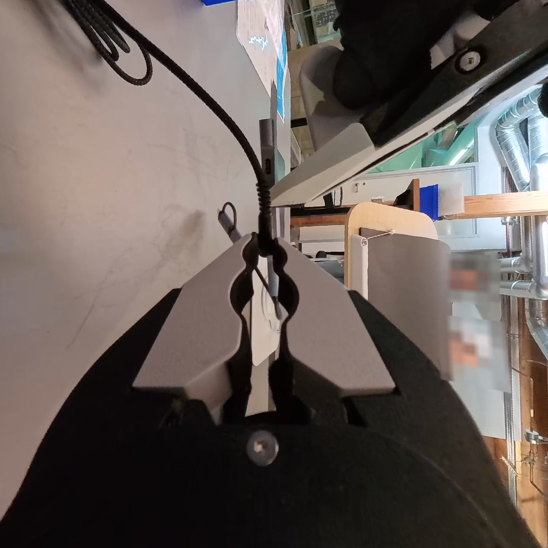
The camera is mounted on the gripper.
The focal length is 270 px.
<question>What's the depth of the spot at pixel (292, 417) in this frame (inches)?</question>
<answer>14.8</answer>
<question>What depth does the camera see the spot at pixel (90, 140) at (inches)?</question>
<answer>6.6</answer>
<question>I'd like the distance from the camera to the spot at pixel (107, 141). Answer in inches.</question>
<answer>7.0</answer>
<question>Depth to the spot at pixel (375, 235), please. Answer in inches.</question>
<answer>17.2</answer>
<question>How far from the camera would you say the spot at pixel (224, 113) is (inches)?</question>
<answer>4.9</answer>
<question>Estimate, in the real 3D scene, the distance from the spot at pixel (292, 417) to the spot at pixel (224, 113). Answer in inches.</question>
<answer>14.7</answer>
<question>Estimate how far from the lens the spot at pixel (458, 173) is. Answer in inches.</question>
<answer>145.4</answer>
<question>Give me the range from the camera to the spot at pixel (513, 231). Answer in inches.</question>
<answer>135.3</answer>
